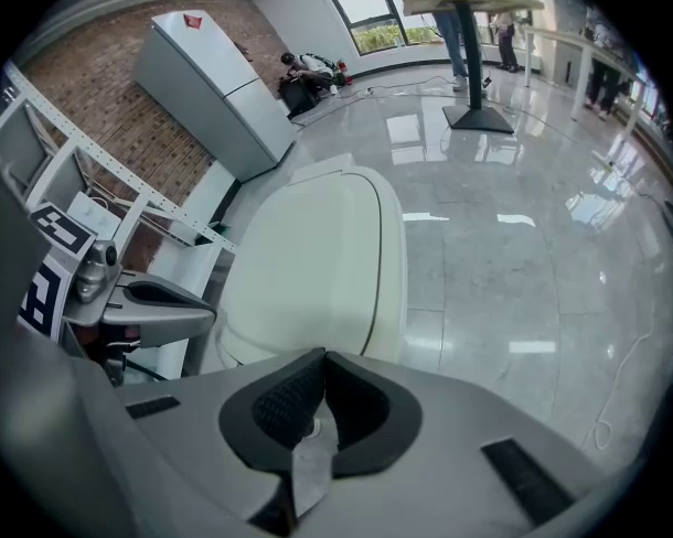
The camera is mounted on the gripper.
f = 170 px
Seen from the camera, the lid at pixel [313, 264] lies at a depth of 14.5 cm.
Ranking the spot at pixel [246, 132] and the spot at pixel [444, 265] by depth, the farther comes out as the spot at pixel [246, 132].
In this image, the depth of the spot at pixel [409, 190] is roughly 63.4 cm.
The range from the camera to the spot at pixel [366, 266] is 13.1 cm.
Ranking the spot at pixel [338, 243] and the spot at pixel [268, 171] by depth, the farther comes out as the spot at pixel [268, 171].
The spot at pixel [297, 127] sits 154.3 cm from the camera.
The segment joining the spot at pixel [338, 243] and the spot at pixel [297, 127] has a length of 217.4 cm.
